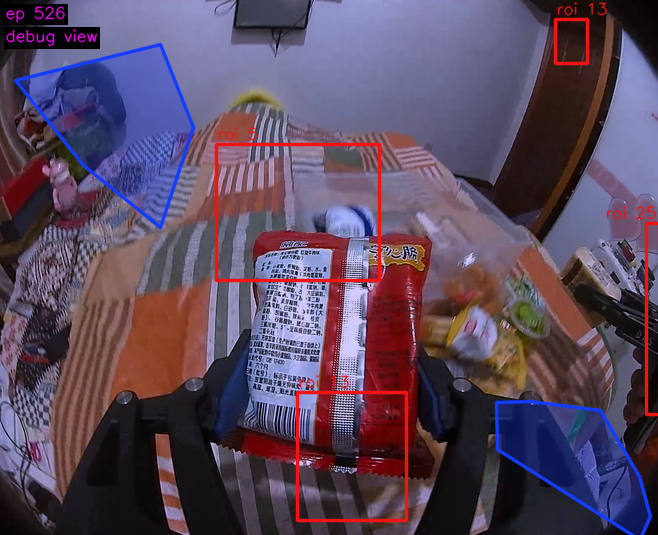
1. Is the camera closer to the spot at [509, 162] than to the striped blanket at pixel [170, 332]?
no
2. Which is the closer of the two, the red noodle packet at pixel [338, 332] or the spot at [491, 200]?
the red noodle packet at pixel [338, 332]
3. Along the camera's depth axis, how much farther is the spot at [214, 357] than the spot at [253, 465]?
~6.0 cm
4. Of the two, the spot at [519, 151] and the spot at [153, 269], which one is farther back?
the spot at [519, 151]
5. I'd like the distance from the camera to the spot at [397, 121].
~153.6 cm
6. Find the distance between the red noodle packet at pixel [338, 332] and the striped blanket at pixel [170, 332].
~21.1 cm
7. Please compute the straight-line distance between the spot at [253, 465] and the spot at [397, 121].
~188.8 cm
